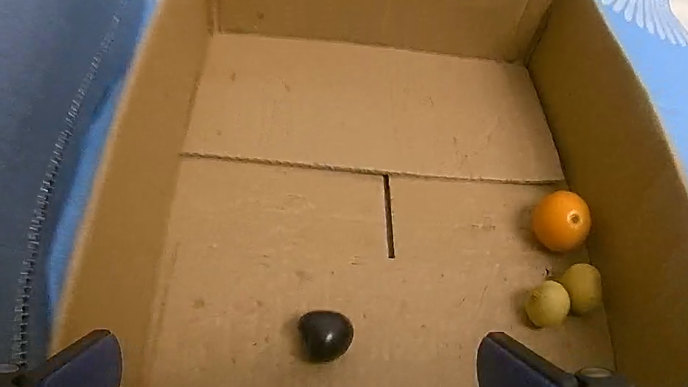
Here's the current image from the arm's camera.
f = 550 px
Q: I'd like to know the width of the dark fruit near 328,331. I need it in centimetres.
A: 2.6
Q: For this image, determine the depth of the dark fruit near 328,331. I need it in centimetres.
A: 26.7
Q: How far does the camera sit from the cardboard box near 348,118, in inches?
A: 15.0
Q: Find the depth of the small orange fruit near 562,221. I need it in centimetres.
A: 30.4
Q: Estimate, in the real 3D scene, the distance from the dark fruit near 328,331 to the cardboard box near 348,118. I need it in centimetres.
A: 16.9
